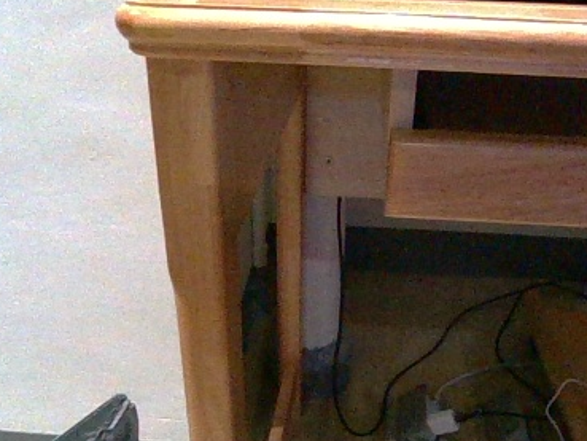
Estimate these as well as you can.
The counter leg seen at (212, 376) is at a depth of 43.0 cm.
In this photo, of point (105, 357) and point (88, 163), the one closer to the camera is point (88, 163).
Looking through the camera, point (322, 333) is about 112.8 cm away.
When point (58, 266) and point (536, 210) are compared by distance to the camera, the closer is point (536, 210).
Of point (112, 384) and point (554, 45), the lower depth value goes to point (554, 45).
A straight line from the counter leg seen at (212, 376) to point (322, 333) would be 71.3 cm long.
